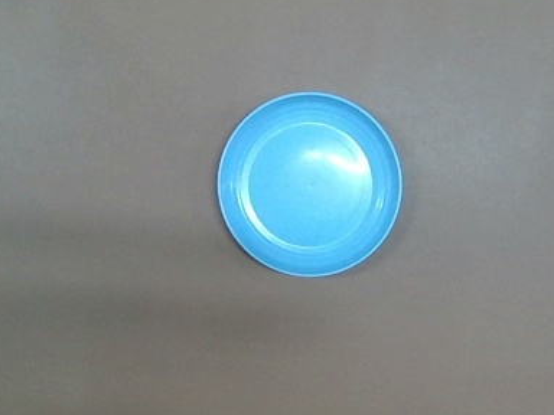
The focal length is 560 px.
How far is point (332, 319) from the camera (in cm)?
64.2
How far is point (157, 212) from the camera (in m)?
0.620
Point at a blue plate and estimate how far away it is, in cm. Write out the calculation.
Pixel: (309, 173)
Edge pixels: (218, 184), (401, 184)
Size in the image = 401 - 218 = 183 px
Real size ≈ 19.7 cm
Depth = focal length · real size / size in the image = 560 · 19.7 / 183 = 60.3 cm
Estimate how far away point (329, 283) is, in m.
0.636
